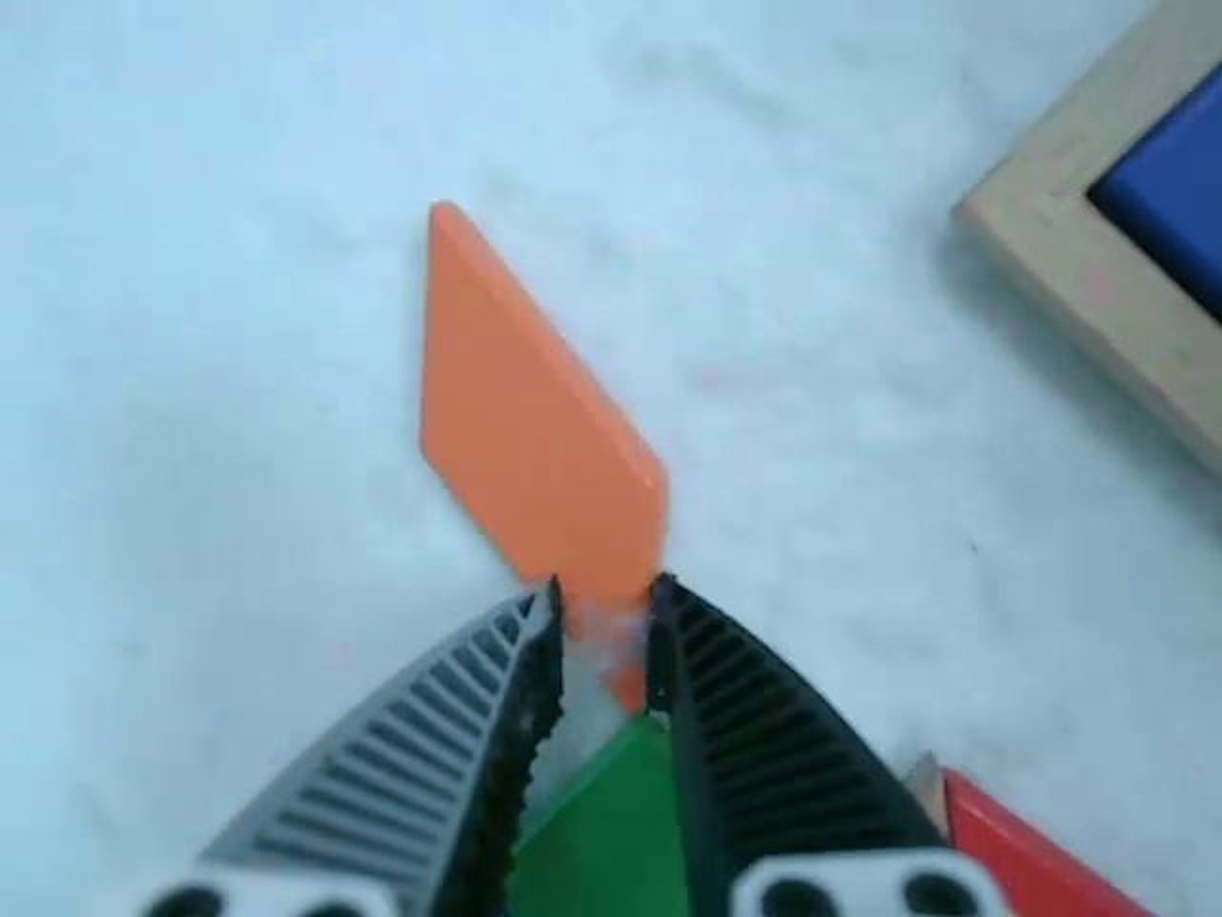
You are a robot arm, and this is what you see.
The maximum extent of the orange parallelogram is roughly 5 cm.
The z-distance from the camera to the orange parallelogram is 12 cm.
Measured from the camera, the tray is 10 cm away.
